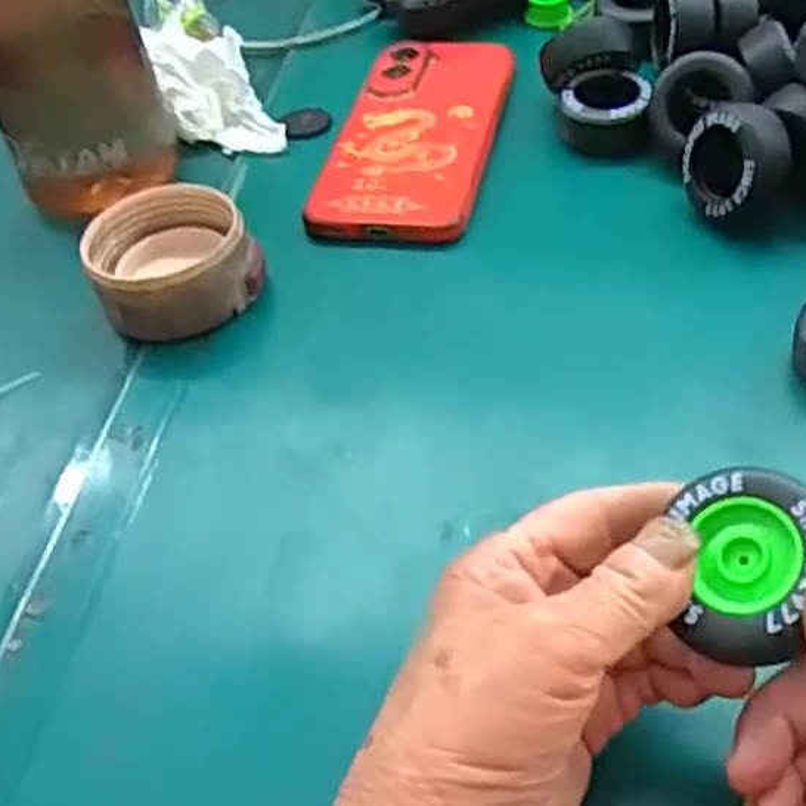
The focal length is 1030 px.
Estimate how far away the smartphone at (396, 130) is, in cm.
52.2
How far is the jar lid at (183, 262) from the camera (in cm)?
44.5
